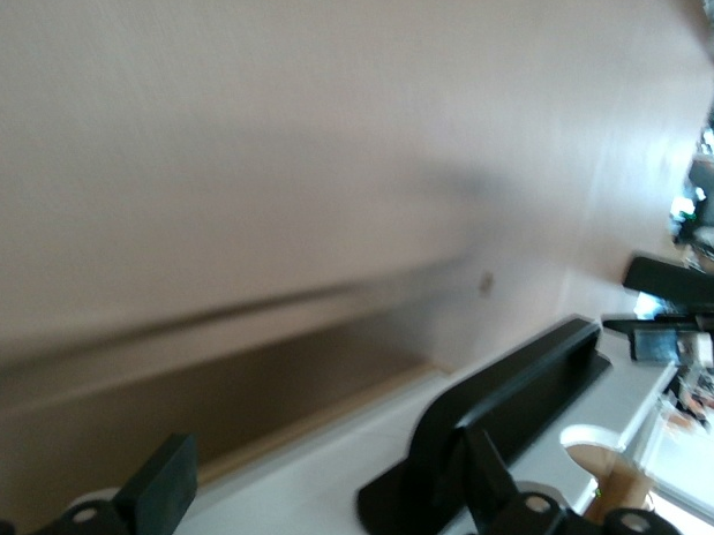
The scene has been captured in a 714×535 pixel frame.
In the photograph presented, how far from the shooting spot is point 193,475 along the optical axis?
0.485 ft

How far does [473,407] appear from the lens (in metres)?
0.216

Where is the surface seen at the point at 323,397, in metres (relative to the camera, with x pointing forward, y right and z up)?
(0.350, -0.026, -0.102)

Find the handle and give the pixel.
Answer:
(516,393)

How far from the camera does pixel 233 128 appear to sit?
22.9 cm

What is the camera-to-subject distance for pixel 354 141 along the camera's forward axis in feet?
0.957

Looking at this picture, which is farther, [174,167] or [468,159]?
[468,159]

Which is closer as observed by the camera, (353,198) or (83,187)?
(83,187)

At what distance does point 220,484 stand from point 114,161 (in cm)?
16.8

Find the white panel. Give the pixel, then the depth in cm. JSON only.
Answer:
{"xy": [321, 485], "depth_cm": 23.8}

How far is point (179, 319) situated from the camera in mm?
239

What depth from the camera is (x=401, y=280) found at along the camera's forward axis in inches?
14.98

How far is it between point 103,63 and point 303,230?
0.138m

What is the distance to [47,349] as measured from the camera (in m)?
0.196

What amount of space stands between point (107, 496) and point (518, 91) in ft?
1.476

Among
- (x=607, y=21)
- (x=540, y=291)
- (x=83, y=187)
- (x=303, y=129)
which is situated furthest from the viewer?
(x=540, y=291)

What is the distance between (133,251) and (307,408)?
0.610 ft

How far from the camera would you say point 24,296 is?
18.4 cm

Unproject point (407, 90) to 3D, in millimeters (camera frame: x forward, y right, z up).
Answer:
(314, 36, 124)
